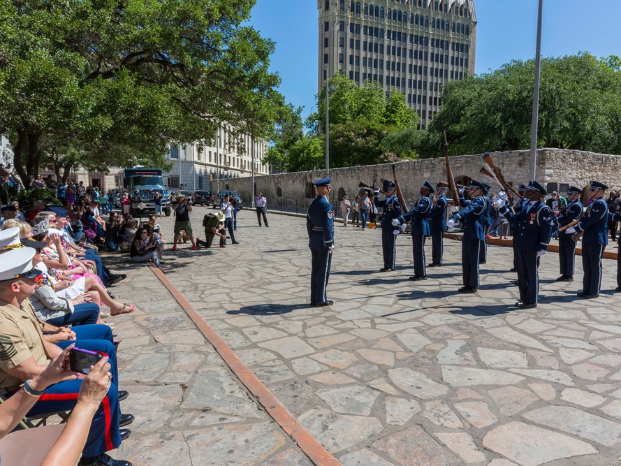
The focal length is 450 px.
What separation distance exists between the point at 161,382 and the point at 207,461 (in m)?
1.39

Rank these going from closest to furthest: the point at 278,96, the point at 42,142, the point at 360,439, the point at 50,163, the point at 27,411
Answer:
the point at 27,411 → the point at 360,439 → the point at 278,96 → the point at 42,142 → the point at 50,163

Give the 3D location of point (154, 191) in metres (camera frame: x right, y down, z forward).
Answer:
(-9.58, -2.58, 27.77)

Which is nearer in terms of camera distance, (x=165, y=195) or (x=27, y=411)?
(x=27, y=411)

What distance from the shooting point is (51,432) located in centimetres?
201

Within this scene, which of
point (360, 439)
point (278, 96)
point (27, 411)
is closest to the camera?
point (27, 411)

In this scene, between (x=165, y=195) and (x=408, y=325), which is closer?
(x=408, y=325)

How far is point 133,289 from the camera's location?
806cm

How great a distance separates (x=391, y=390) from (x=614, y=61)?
48.7 metres

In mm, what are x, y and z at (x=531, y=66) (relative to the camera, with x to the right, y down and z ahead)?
(14273, -10792, 28640)

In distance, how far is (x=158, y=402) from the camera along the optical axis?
385cm

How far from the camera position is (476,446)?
10.4ft

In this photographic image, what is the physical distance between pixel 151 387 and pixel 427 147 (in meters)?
32.0

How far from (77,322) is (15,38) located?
6545 millimetres

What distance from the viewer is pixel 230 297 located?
747cm

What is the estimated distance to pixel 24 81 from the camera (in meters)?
7.96

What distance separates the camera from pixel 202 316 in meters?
6.42

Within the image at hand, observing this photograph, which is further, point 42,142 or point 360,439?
point 42,142

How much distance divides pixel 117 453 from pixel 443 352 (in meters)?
3.32

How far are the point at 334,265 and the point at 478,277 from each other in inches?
132

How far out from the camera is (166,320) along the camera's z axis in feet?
20.2

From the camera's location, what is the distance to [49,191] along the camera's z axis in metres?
15.4

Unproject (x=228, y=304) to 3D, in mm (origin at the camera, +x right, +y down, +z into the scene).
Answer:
(-1293, 1119, 7060)
